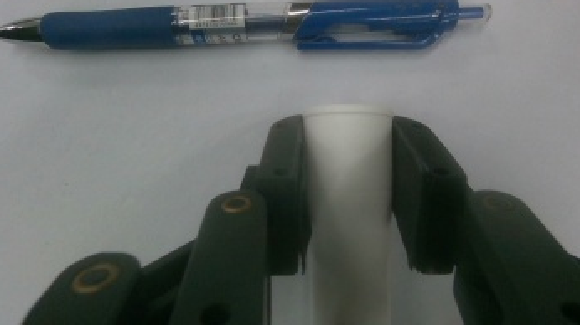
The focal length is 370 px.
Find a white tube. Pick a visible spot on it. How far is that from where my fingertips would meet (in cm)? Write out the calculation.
Where the fingertips would meet: at (343, 148), depth ≈ 11.4 cm
White tube: at (347, 128), depth ≈ 7.8 cm
Ahead = object depth - fingertip depth = 7.8 - 11.4 = -3.6 cm
Right of the fingertips ≈ -0.2 cm
Down from the fingertips ≈ -0.7 cm
Total distance = √(ahead² + right² + down²) = √((-3.6)² + (-0.2)² + (-0.7)²) = 3.7 cm
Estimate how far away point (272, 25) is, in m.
0.109
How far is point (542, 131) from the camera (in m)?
0.114
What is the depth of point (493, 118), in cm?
11.4
